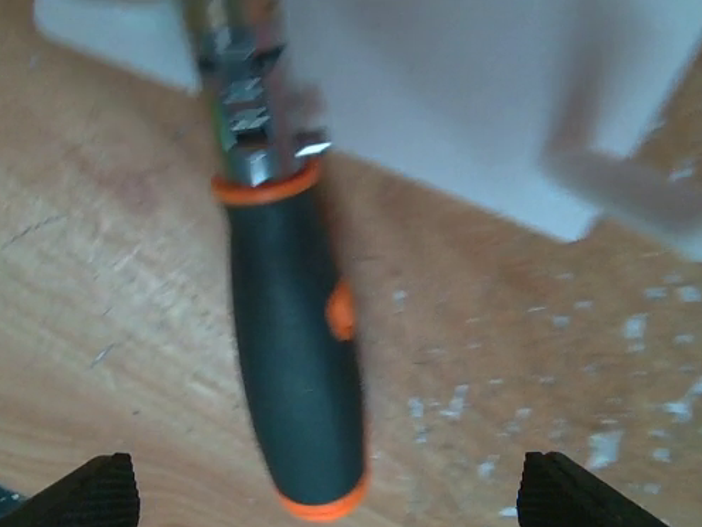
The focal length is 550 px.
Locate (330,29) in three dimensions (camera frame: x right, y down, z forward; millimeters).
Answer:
(-5, -58, 138)

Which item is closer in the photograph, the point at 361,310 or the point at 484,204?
the point at 484,204

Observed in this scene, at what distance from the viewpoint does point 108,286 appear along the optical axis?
0.537ft

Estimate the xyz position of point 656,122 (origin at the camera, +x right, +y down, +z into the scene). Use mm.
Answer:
(96, -44, 180)

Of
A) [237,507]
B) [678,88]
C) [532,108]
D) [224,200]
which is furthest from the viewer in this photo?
[237,507]

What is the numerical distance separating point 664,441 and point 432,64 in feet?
0.64

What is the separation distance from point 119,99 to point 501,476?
0.655 ft

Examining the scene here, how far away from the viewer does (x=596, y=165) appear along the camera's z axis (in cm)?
14.0

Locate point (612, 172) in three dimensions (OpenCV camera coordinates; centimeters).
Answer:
(6.1, -2.1, 13.3)

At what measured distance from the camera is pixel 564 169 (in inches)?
6.04

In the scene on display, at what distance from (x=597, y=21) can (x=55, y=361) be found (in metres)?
0.19

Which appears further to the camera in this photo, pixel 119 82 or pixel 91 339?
pixel 91 339

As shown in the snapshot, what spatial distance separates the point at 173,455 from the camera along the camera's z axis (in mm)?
192

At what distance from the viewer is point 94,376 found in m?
0.17

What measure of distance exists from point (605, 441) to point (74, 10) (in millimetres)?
240

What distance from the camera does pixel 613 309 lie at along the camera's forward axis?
206mm

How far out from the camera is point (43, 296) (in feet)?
0.53

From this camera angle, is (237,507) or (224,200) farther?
(237,507)

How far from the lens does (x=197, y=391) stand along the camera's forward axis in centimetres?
18.4

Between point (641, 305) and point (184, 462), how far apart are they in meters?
0.18

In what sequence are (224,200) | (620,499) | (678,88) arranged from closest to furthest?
(620,499), (224,200), (678,88)

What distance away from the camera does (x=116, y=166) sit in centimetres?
15.1

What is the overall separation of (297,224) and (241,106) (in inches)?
1.19
